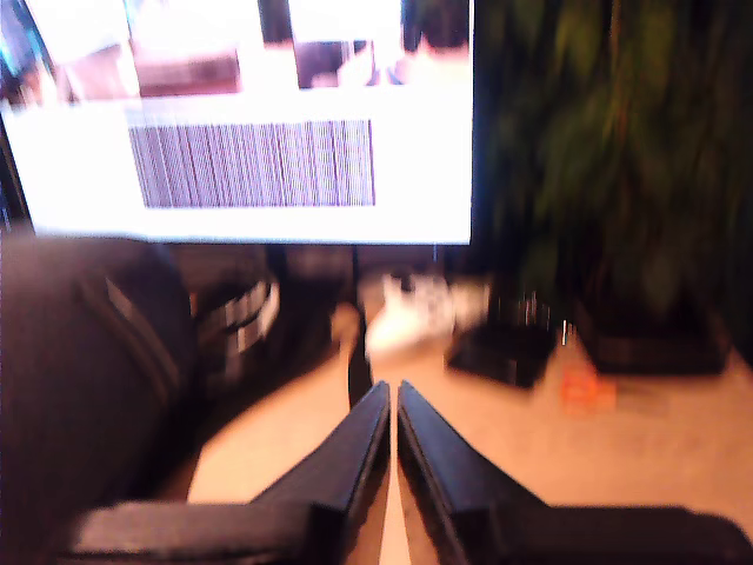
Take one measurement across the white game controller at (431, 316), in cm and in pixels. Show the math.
Actual size ≈ 12.4 cm
Edge pixels: (377, 316), (485, 316)
Size in pixels = 485 - 377 = 108 px
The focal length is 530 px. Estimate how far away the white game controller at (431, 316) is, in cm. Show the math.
Depth = focal length * actual size / size in pixels = 530 * 12.4 / 108 = 60.9 cm
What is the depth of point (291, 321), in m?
0.634
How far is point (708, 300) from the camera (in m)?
0.533
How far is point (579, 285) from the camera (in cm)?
59.3
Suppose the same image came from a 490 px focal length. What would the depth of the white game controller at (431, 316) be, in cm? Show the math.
Depth = focal length * actual size / size in pixels = 490 * 12.4 / 108 = 56.3 cm
